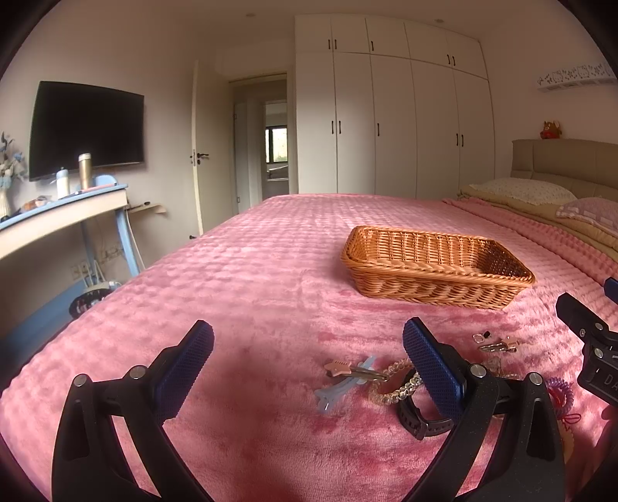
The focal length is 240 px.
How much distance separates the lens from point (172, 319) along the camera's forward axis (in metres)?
0.259

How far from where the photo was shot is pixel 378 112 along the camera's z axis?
1.836 metres

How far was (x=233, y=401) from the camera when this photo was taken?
0.521 feet

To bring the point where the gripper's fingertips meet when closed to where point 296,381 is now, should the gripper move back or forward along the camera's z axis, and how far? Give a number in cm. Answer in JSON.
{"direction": "forward", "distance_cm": 5.4}

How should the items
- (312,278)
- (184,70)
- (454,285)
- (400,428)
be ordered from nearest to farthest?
(400,428), (454,285), (312,278), (184,70)

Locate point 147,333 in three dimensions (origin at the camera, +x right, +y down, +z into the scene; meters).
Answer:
(-0.195, 0.093, 0.227)

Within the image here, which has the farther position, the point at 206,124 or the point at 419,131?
the point at 206,124

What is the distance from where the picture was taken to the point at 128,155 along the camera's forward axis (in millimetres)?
1189

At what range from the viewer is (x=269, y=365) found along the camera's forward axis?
20.1 centimetres

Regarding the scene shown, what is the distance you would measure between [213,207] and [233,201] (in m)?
0.601

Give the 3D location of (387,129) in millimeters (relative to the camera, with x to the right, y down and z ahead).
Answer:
(719, -1160, 1889)

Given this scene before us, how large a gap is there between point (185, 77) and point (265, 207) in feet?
6.112

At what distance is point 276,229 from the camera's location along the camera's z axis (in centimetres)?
65.2

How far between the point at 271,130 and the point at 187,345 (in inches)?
183.21

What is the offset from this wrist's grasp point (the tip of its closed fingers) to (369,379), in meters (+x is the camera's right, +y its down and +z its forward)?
(0.051, 0.069, 0.046)

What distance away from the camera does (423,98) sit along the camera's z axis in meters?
1.722

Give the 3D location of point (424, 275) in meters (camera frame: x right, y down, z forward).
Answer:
(0.136, 0.023, 0.256)

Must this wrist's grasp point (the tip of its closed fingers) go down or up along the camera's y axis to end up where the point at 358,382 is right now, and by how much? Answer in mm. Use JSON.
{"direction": "down", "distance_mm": 73}

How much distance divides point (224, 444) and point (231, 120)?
10.903 ft

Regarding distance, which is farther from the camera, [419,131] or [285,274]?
[419,131]

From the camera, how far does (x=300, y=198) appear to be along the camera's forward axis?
1300mm

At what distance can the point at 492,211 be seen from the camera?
947 millimetres

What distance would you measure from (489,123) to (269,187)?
3841 mm

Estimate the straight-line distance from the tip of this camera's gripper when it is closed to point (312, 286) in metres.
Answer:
0.219

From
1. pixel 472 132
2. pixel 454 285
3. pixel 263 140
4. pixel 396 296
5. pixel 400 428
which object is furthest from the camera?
pixel 263 140

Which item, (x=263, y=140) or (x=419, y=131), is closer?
(x=419, y=131)

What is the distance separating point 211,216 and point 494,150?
3.172 metres
